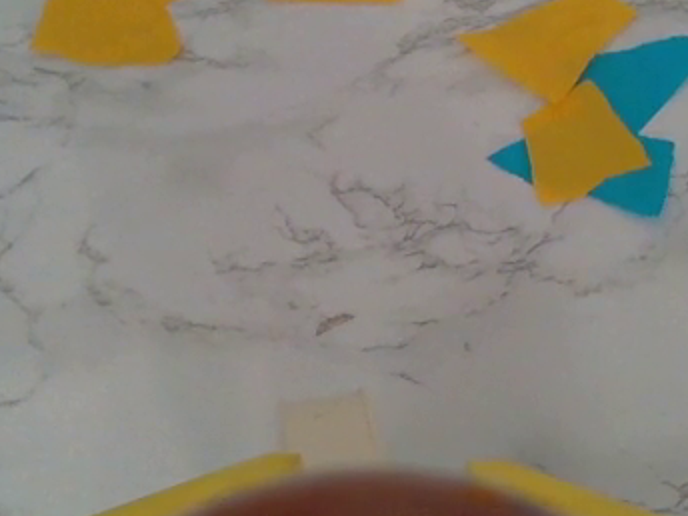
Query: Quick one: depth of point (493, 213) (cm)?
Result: Around 30.4 centimeters.
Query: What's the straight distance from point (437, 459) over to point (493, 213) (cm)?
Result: Around 9.7 centimeters.
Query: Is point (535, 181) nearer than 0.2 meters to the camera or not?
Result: No.
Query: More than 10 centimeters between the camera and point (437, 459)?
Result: Yes.
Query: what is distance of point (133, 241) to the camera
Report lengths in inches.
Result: Around 12.4 inches.
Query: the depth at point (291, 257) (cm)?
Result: Around 30.4 centimeters.
